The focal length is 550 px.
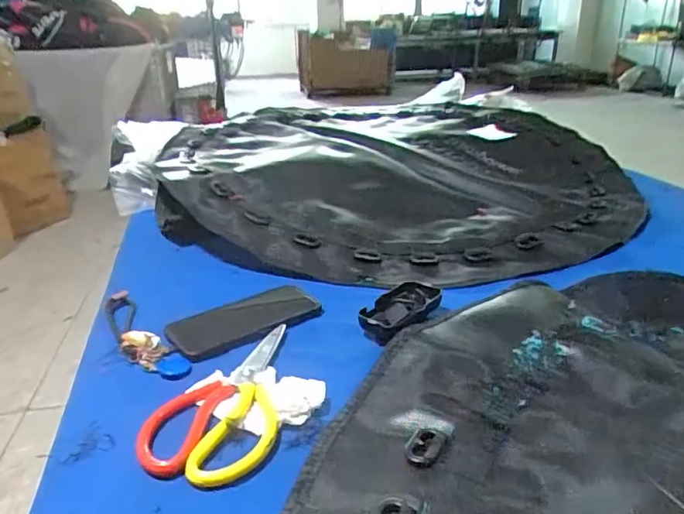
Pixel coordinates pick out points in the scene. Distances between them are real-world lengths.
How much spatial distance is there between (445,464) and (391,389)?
0.096 metres

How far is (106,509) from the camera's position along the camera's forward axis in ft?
1.285

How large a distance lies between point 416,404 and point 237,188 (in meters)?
0.499

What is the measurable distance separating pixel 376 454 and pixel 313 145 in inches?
30.79

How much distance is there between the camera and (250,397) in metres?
0.489

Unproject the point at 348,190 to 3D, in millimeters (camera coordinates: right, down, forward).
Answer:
(12, -117, 959)

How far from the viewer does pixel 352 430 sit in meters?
0.454

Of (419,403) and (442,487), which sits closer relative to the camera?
(442,487)

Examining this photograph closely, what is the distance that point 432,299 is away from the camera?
619 millimetres

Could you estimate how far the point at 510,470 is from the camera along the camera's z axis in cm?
40.0

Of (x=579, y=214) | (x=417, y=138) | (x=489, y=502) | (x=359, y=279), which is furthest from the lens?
(x=417, y=138)

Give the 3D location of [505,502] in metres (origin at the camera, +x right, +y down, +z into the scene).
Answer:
(0.112, 0.168, 0.375)

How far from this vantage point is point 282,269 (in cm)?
73.6

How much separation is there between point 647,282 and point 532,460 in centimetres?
36.0

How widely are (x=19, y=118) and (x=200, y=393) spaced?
2559 millimetres

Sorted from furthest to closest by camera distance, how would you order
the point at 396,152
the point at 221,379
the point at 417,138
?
the point at 417,138 > the point at 396,152 > the point at 221,379

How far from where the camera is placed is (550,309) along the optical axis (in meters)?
0.569

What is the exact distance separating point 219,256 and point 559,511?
0.556 m

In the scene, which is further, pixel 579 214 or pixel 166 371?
pixel 579 214

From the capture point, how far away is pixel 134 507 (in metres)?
0.395

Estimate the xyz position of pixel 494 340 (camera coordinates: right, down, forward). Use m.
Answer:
(0.150, 0.082, 0.535)

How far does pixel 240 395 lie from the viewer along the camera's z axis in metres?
0.491

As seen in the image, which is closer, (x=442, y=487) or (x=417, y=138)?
(x=442, y=487)
